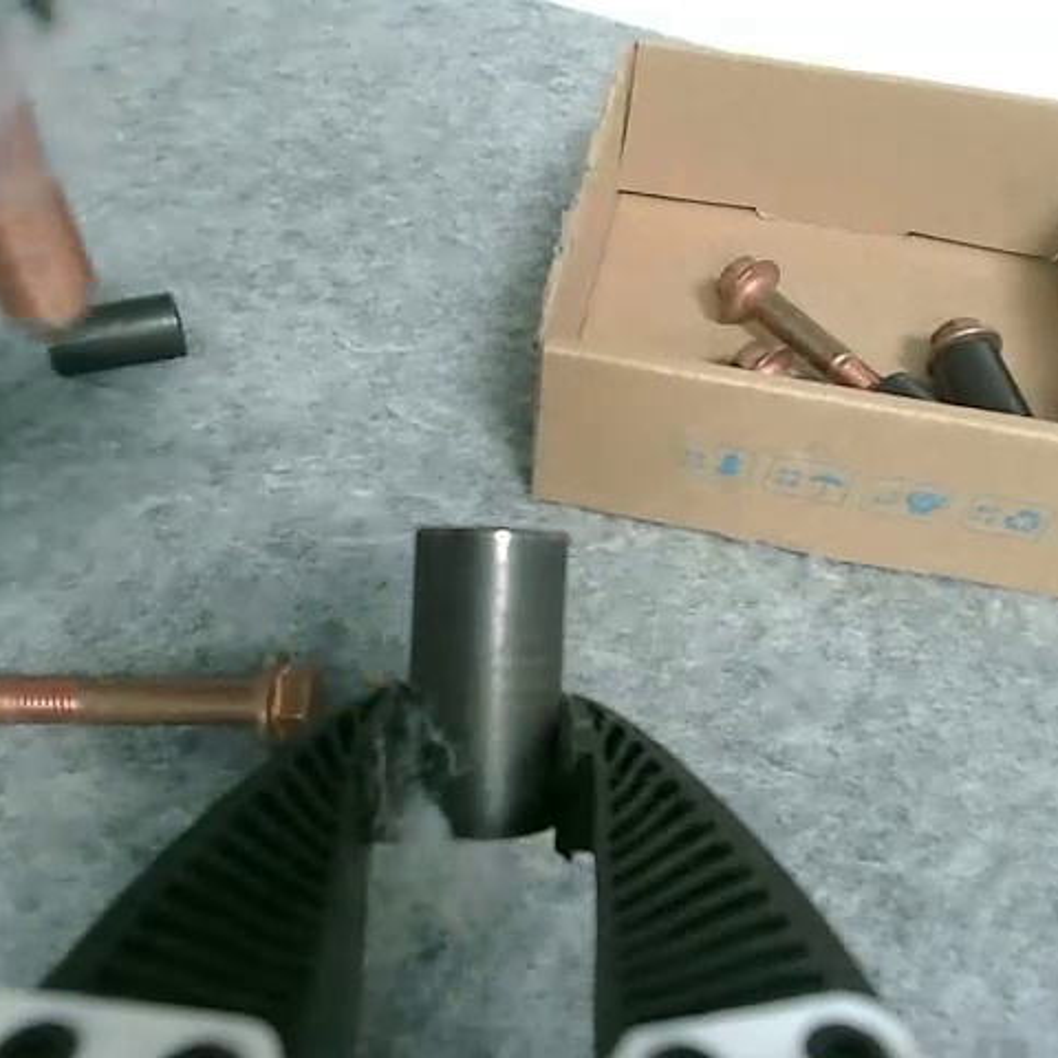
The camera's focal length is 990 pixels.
A gripper closing on the dark sleeve @ [492, 673] needs an opening of about 2.0 cm.
From the image, the width of the loose sleeve @ [120, 336] is estimated at 1.8 cm.
Straight-line distance, the loose sleeve @ [120, 336] to the dark sleeve @ [492, 673]: 19.0 cm.
The distance from the camera to the loose sleeve @ [120, 336] is 26.5 cm.
Based on the photo, the length of the dark sleeve @ [492, 673] is estimated at 3.8 cm.
